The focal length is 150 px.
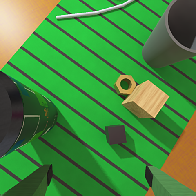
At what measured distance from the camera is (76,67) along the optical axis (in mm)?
211

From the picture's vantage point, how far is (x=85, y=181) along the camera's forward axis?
0.194 m

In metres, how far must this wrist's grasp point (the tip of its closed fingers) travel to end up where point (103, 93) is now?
0.102

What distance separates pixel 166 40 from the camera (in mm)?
160

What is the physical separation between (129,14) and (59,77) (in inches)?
5.88

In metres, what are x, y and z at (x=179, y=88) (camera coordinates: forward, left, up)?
(0.230, -0.123, 0.014)

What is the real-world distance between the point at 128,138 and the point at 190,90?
12.1cm

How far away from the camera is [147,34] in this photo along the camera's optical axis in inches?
9.19

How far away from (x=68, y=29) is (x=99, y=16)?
0.054 meters

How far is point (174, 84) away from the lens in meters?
0.229

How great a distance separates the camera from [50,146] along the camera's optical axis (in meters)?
0.193

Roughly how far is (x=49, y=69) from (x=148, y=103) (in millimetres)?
140

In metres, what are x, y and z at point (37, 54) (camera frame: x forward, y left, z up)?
(0.206, 0.089, 0.062)

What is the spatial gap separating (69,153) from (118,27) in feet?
0.657

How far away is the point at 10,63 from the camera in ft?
0.652

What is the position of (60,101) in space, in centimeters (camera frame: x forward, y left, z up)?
(20.2, 5.2, -0.4)

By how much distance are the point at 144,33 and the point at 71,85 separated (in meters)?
0.140

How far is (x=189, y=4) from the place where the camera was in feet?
0.560

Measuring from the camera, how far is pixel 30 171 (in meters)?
0.186
